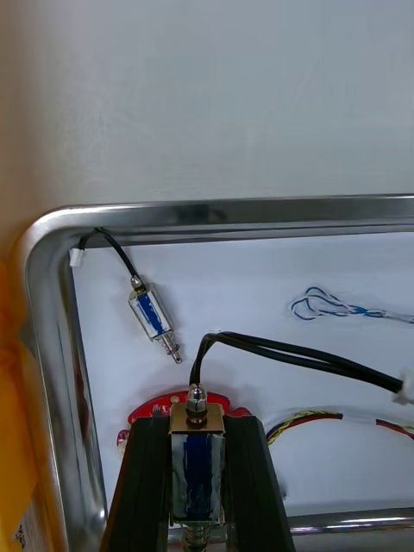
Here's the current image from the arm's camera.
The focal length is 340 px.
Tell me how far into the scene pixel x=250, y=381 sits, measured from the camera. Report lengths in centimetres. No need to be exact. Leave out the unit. 22
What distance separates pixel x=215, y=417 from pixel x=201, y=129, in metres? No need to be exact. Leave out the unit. 0.15
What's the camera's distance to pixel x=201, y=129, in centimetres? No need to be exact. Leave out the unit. 19
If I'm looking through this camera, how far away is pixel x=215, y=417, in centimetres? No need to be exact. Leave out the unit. 10
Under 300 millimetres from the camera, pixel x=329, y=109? Yes
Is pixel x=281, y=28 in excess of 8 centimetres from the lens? Yes
